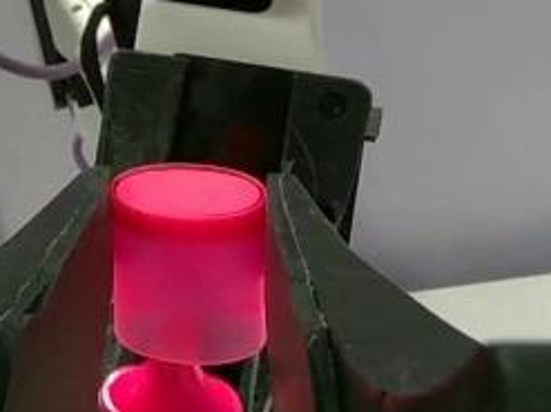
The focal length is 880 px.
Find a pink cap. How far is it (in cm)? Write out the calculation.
Location: (190, 223)
Edges: (189, 165), (189, 361)
Span in the image = 361 - 165 = 196 px
True span ≈ 3.1 cm
Distance from the camera = focal length · true span / span in the image = 880 · 3.1 / 196 = 13.9 cm
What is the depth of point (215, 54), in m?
0.276
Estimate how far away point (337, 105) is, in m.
0.248
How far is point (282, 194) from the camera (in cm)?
12.9
